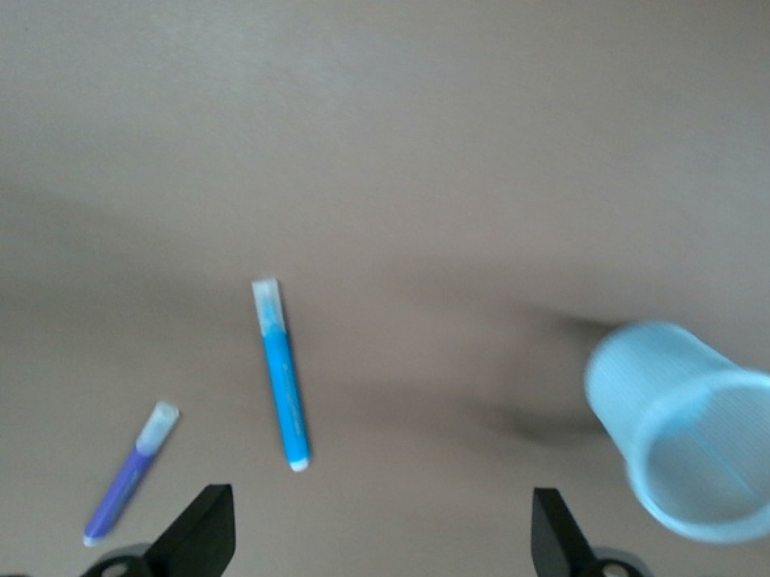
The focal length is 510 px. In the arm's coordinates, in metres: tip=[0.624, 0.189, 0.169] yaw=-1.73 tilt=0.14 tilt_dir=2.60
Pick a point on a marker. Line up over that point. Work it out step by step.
Marker: at (164, 415)
Going straight down, the gripper lands at: (416, 342)
Offset right in the picture ≈ -0.175 m
Offset up in the picture ≈ -0.051 m
Picture right, in the arm's axes = (cos(yaw), sin(yaw)) = (cos(-1.73), sin(-1.73)) = (-0.159, -0.987)
Picture up, in the arm's axes = (-sin(yaw), cos(yaw)) = (0.987, -0.159)
Move = offset right * picture right + offset up * picture up = -0.175 * (-0.159, -0.987) + (-0.051) * (0.987, -0.159) = (-0.023, 0.181) m
New position = tip + move = (0.624, 0.189) + (-0.023, 0.181) = (0.601, 0.370) m
Distance to move = sqrt((-0.023)^2 + 0.181^2) = 0.182 m
Already lined up (within 0.02 m)? 0.182 >= 0.02, so no
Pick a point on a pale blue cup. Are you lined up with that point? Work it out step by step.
Pale blue cup: at (723, 445)
Going straight down, the gripper lands at: (416, 342)
Offset right in the picture ≈ 0.185 m
Offset up in the picture ≈ -0.052 m
Picture right, in the arm's axes = (cos(yaw), sin(yaw)) = (cos(-1.73), sin(-1.73)) = (-0.159, -0.987)
Picture up, in the arm's axes = (-sin(yaw), cos(yaw)) = (0.987, -0.159)
Move = offset right * picture right + offset up * picture up = 0.185 * (-0.159, -0.987) + (-0.052) * (0.987, -0.159) = (-0.081, -0.174) m
New position = tip + move = (0.624, 0.189) + (-0.081, -0.174) = (0.543, 0.015) m
Distance to move = sqrt((-0.081)^2 + (-0.174)^2) = 0.192 m
Lined up (within 0.02 m)? 0.192 >= 0.02, so no
